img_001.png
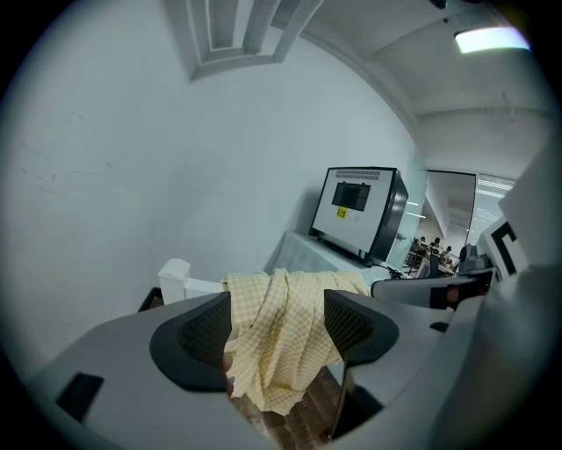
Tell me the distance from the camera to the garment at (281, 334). Roughly 11.2 cm.
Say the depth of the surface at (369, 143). I'd say 100.9 cm.
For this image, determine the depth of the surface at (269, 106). About 70.0 cm.
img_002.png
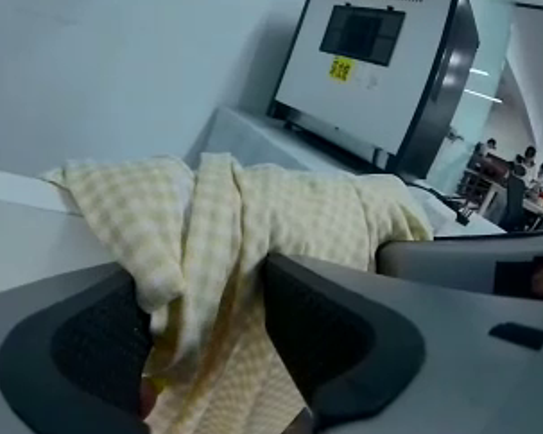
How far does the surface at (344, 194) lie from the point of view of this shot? Maybe 12.9 cm.
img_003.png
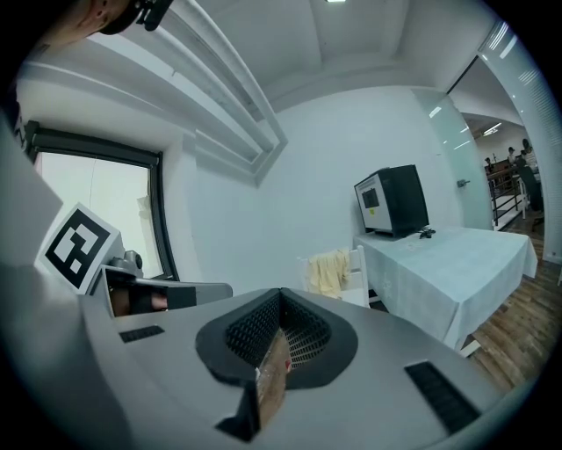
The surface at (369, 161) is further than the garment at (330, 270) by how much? 56.7 cm behind.
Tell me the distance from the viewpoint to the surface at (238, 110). Approximately 83.9 cm.
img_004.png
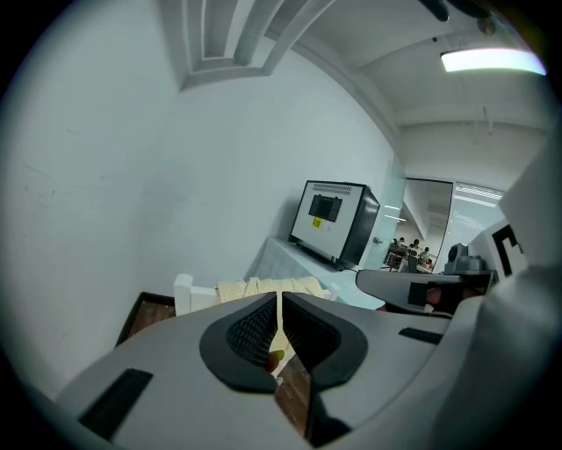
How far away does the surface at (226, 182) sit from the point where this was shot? 81.4 cm or so.
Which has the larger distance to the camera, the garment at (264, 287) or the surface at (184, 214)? The surface at (184, 214) is further.
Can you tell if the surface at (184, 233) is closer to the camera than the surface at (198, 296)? No.
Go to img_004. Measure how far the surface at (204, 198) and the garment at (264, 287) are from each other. Somewhere around 77.7 cm.
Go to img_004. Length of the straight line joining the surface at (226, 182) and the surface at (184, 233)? approx 44.1 cm
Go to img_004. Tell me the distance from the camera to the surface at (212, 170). Its depth is about 75.7 cm.
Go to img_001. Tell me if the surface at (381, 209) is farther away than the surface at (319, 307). Yes.
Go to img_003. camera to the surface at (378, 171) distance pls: Depth: 73.2 cm.
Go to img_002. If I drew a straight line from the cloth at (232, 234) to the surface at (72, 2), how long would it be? About 79.8 cm, straight-line.
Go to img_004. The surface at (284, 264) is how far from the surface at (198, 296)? 62.2 cm
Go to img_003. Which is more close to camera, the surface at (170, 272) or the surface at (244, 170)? It's the surface at (170, 272).
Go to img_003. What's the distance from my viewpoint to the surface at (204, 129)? 92.2 cm, roughly.
